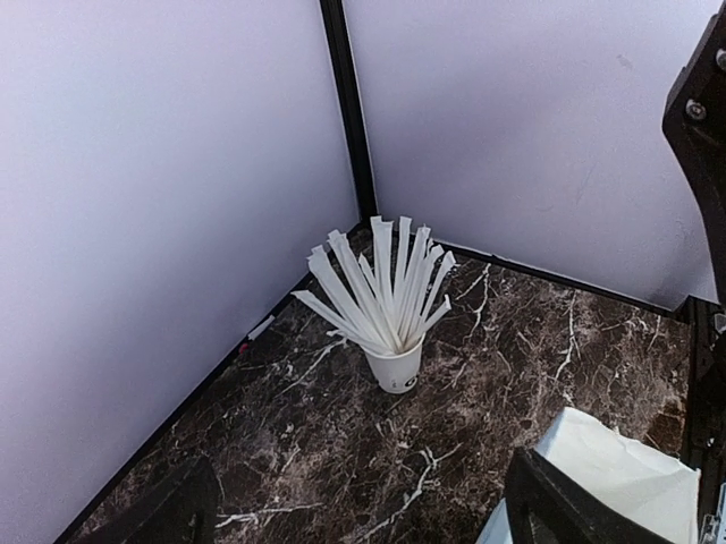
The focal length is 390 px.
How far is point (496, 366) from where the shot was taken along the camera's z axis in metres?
0.547

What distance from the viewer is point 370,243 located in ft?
2.696

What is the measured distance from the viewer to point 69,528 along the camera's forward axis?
0.412m

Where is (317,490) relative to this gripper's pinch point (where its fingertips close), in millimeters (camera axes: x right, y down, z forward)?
(-50, 227, 358)

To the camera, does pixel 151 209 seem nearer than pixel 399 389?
Yes

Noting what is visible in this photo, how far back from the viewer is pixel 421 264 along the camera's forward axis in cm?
46.2

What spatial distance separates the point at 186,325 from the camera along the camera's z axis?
57.6cm

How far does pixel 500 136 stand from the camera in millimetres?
622

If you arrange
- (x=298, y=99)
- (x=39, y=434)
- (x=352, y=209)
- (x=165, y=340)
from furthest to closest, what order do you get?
(x=352, y=209)
(x=298, y=99)
(x=165, y=340)
(x=39, y=434)

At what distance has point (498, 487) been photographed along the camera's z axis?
41.0 cm

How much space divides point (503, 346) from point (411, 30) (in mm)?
554

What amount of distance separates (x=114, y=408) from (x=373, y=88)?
2.392ft

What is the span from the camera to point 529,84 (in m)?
0.530

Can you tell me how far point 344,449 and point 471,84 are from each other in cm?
60.8

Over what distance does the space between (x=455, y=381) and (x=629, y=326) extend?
1.054 feet

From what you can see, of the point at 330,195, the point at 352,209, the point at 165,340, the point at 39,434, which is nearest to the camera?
the point at 39,434

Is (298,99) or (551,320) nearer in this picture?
(551,320)

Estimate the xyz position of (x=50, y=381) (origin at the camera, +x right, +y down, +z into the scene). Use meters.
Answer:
(-0.403, 0.143, 0.395)

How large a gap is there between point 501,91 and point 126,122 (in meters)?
0.567

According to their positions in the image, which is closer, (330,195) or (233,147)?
(233,147)

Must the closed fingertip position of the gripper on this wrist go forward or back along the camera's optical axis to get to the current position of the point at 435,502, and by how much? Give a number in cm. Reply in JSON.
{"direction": "back", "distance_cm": 2.1}

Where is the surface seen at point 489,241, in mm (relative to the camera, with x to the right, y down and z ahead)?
(286, -67, 786)

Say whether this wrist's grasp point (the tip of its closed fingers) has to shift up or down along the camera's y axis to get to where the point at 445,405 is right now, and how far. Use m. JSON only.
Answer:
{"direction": "down", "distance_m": 0.130}

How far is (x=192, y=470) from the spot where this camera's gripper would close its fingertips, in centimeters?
4.4

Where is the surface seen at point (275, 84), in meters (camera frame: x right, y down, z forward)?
(-0.132, -0.317, 0.592)

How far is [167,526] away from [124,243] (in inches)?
18.91

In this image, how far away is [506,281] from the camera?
66.9cm
